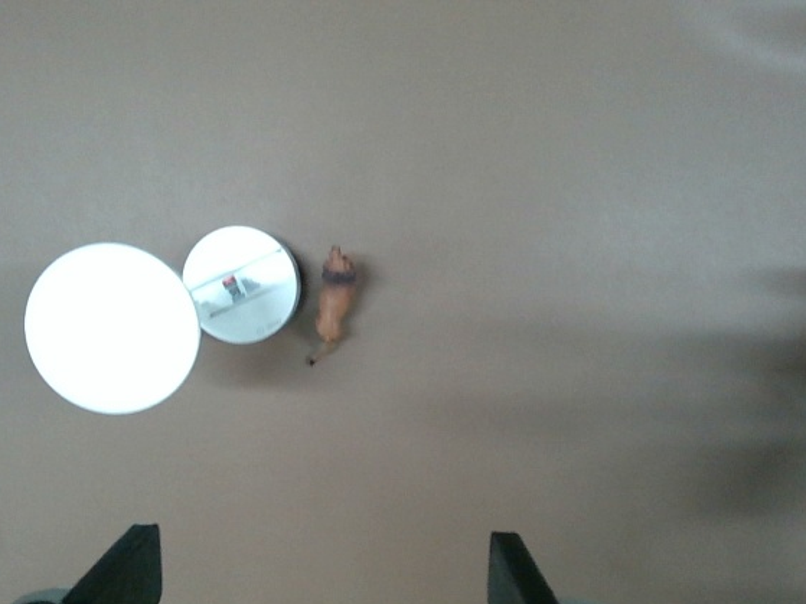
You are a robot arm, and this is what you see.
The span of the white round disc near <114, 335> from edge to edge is 11.5cm.
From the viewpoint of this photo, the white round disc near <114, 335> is 38.9cm away.
